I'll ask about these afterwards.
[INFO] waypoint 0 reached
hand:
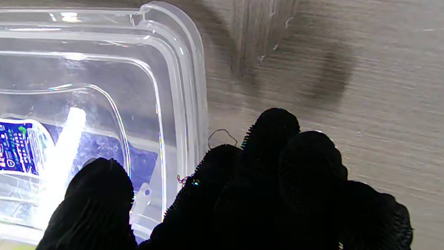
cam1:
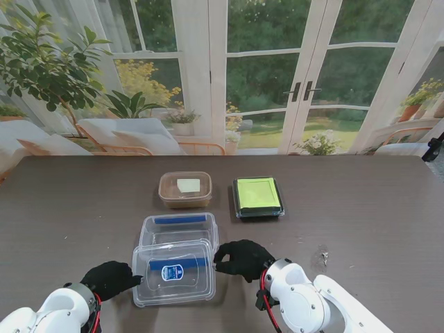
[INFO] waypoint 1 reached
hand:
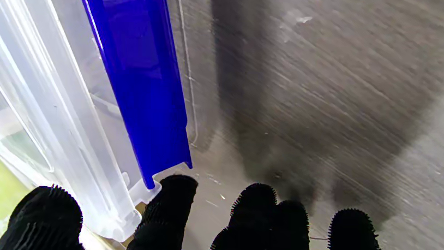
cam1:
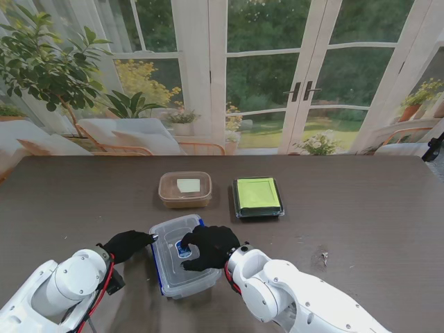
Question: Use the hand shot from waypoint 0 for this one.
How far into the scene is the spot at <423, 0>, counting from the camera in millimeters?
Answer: 103 mm

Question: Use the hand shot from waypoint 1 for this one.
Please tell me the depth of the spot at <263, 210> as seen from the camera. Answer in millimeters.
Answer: 119 mm

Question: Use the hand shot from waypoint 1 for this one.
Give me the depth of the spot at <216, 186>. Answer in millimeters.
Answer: 196 mm

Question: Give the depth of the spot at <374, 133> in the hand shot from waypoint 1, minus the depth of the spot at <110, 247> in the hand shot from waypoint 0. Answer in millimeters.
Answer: 29 mm

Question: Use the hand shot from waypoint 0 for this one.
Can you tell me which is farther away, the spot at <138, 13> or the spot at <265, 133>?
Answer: The spot at <138, 13>

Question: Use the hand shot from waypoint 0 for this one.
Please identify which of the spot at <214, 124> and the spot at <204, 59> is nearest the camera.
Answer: The spot at <204, 59>

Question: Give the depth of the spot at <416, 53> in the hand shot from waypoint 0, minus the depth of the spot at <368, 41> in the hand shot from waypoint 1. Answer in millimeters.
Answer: 23 mm

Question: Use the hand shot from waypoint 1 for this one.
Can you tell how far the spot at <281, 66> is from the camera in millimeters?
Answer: 117 mm

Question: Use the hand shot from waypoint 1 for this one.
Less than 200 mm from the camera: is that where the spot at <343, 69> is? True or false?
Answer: True

